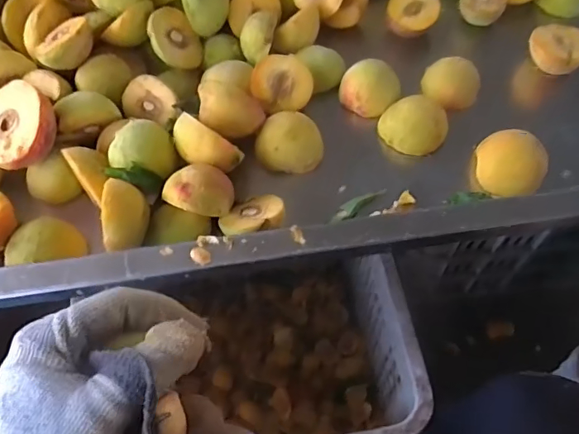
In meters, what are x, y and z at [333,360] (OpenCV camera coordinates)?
(0.068, 0.220, 0.748)

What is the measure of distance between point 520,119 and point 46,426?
50.4cm

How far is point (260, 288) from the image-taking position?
0.836 meters

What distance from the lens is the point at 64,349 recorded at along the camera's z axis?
0.241 metres

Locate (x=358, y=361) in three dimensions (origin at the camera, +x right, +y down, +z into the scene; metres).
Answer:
(0.105, 0.220, 0.738)

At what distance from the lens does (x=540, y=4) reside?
23.40 inches

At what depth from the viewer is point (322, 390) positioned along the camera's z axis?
0.711 metres

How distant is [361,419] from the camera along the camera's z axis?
67.5 cm

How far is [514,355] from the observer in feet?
2.503

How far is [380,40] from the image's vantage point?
2.058 ft

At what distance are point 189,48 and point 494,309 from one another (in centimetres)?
62.5

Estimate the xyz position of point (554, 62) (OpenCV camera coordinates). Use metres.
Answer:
(0.275, -0.159, 0.518)

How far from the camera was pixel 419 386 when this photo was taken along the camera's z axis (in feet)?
1.606

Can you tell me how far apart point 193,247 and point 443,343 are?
497 mm

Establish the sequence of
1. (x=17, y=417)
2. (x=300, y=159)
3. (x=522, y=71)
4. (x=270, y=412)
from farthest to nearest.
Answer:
(x=270, y=412) → (x=522, y=71) → (x=300, y=159) → (x=17, y=417)

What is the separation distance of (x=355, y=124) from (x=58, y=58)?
293mm

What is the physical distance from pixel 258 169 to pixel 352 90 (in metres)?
0.125

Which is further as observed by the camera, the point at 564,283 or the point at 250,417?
the point at 564,283

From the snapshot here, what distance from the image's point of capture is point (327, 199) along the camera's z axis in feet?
1.539

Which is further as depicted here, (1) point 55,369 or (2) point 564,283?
(2) point 564,283

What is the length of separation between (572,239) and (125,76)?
0.592m

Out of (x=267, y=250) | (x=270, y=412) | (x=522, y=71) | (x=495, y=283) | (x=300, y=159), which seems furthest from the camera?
(x=495, y=283)

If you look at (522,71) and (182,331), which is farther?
(522,71)
